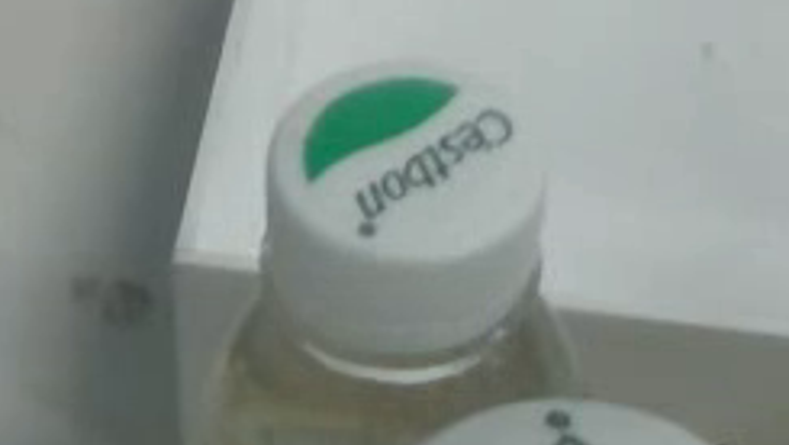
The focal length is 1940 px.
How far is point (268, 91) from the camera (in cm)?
45.0
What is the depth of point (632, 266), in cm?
44.9
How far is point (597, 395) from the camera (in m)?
0.365
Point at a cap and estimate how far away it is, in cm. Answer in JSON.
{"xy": [404, 230], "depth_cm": 21.4}
